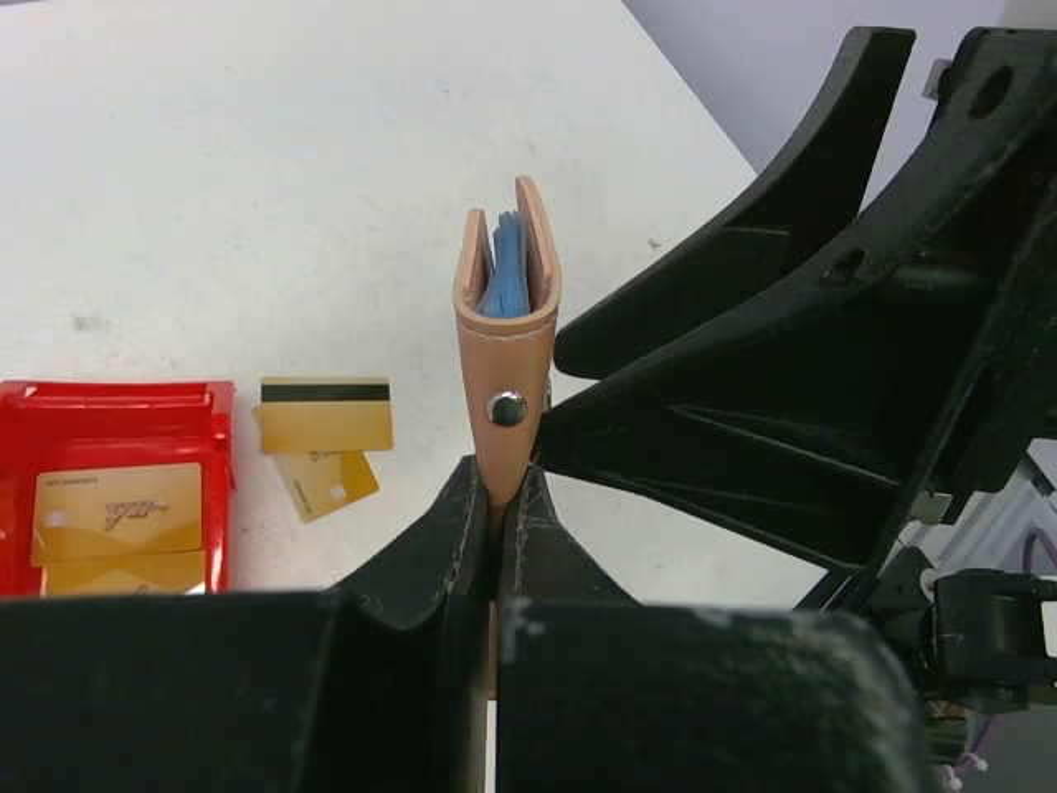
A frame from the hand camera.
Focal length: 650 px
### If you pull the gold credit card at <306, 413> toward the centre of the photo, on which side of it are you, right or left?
Right

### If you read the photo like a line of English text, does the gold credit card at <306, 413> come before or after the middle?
Before

